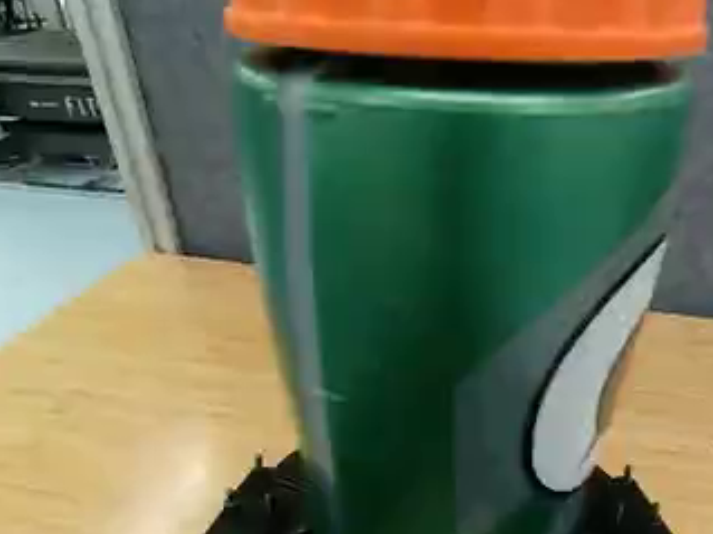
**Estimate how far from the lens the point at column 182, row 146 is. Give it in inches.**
26.5 inches

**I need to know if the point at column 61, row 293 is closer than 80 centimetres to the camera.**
no

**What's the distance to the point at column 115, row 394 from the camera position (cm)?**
47.6 centimetres

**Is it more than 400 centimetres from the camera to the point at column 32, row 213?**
no

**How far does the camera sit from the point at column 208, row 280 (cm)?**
65.8 centimetres

